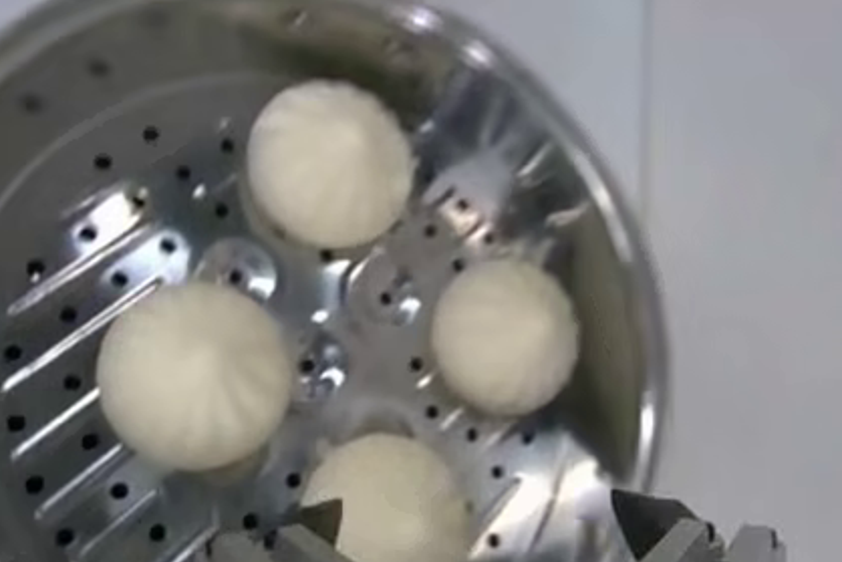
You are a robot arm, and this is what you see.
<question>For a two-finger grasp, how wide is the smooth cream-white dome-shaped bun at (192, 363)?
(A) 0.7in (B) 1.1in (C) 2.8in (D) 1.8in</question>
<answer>C</answer>
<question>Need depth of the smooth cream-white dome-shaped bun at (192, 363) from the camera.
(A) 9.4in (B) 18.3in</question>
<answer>A</answer>
